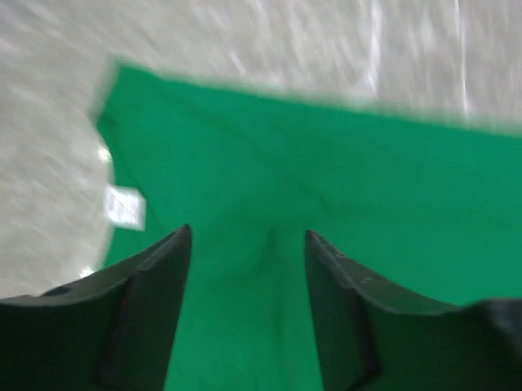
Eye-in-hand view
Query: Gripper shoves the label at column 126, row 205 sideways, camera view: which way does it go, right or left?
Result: left
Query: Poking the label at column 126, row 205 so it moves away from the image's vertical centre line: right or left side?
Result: right
